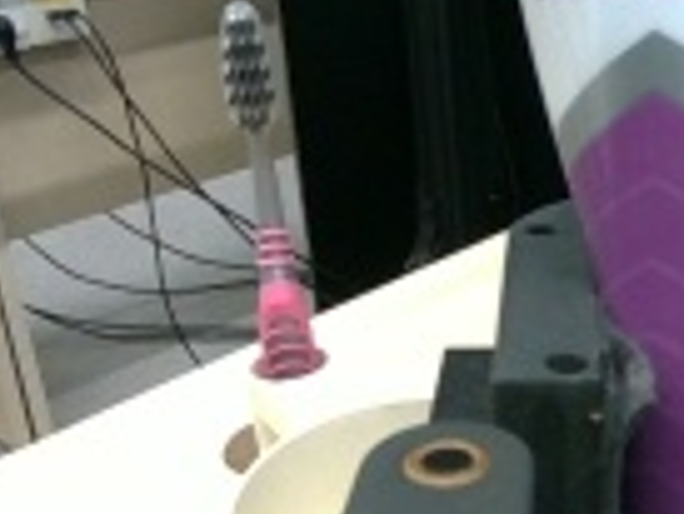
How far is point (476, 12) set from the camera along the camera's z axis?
122.5cm

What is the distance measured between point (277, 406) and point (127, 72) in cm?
145.0

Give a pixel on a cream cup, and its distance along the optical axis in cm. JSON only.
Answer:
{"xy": [317, 496], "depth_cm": 25.1}

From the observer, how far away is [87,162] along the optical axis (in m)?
1.676

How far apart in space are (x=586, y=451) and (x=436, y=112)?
4.016ft

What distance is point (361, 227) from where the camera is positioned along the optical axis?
1426 mm

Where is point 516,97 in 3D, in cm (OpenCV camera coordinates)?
(19.9, -18.1, 121.9)

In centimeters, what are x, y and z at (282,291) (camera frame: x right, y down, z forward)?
(-1.3, 0.9, 28.0)

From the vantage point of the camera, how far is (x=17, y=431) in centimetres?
171.9

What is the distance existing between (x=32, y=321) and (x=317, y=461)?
76.66 inches

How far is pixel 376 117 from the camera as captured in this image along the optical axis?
4.441 feet

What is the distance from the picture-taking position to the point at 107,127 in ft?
5.462

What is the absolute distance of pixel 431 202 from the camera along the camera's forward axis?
1.358 metres

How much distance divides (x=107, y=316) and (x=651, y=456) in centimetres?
208.2

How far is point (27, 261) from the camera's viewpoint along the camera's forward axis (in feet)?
7.730

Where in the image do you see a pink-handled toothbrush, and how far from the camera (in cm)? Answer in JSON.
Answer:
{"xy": [257, 162], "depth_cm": 27.5}
